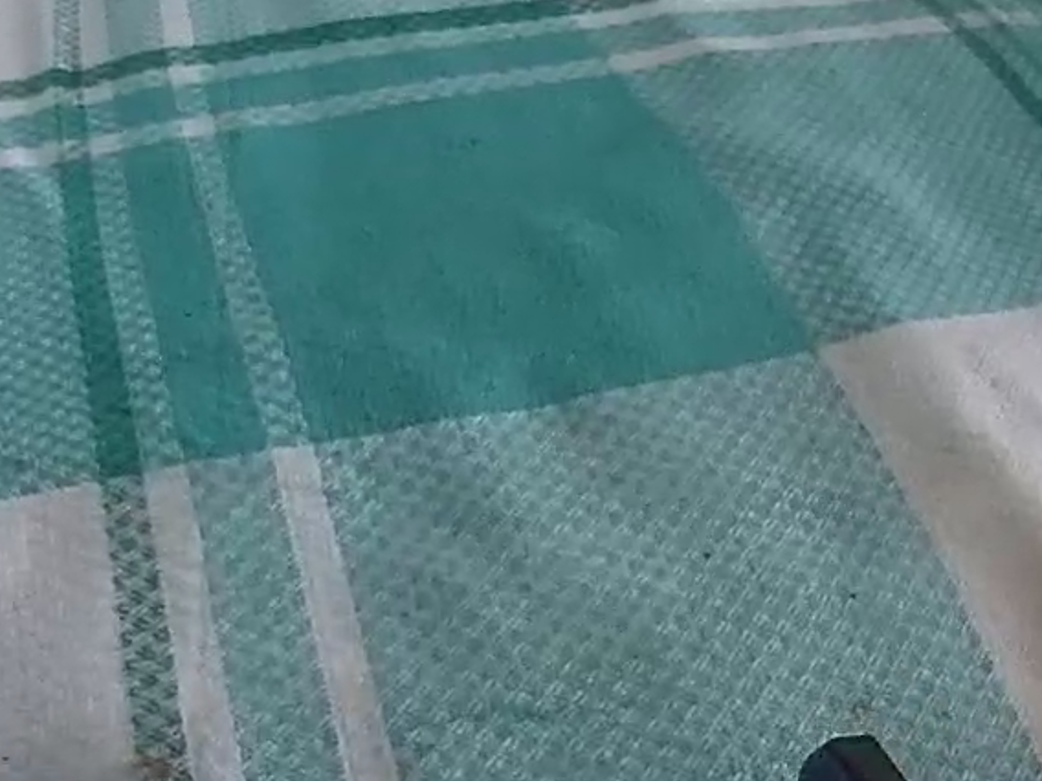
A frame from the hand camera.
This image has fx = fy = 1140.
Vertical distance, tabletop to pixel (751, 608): 0 in.
